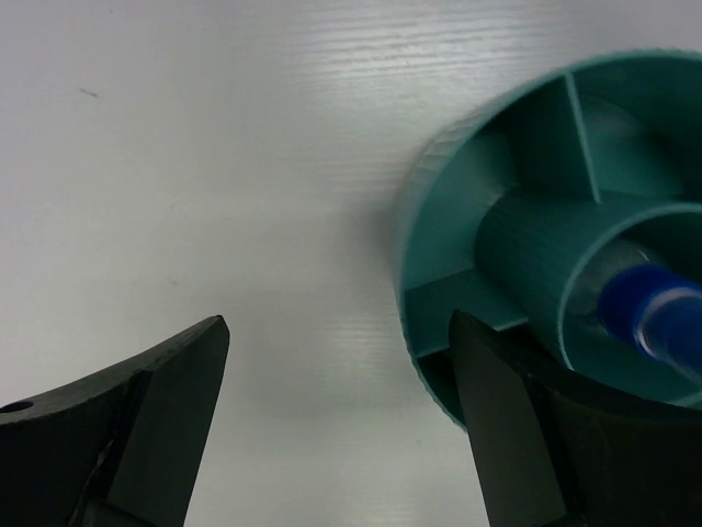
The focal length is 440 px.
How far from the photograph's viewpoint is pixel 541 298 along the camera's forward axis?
0.137m

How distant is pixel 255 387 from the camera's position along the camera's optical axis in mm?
262

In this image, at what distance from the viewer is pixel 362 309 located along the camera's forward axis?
249 millimetres

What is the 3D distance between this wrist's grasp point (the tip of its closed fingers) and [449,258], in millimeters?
85

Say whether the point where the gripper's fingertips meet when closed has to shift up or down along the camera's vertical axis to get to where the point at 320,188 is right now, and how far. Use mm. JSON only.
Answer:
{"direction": "up", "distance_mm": 61}

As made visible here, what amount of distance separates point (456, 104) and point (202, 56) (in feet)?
0.427

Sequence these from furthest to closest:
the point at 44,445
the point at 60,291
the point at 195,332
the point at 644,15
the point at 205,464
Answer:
1. the point at 205,464
2. the point at 60,291
3. the point at 644,15
4. the point at 195,332
5. the point at 44,445

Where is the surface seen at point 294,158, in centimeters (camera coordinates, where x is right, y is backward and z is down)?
(-3.1, -22.8, -5.7)

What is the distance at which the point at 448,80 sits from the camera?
21.7cm

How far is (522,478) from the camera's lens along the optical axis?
0.285 feet

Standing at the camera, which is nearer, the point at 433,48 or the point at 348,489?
the point at 433,48

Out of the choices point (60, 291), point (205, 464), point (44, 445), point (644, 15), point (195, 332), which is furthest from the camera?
point (205, 464)

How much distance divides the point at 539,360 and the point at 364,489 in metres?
0.223

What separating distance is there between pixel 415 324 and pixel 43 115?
21.7 centimetres

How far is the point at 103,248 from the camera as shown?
24.0 cm

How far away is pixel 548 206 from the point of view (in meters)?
0.159

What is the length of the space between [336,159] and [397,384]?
136mm

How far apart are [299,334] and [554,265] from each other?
0.157 metres

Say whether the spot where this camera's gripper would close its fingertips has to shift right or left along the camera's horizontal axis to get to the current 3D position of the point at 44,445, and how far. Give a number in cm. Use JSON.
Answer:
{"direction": "left", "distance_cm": 3.9}

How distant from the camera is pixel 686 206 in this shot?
0.381 ft

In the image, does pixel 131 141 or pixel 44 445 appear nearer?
pixel 44 445

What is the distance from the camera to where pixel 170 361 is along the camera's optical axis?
10.4 centimetres

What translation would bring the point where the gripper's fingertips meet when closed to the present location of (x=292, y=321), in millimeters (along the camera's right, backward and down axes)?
(-30, -102, 12)

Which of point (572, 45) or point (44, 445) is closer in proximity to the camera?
point (44, 445)

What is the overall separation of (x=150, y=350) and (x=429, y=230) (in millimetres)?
138

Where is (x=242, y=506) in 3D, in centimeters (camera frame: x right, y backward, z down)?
(-7.3, -28.6, 15.9)

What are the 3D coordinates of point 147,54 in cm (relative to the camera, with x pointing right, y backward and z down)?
(-10.3, -21.5, -10.6)
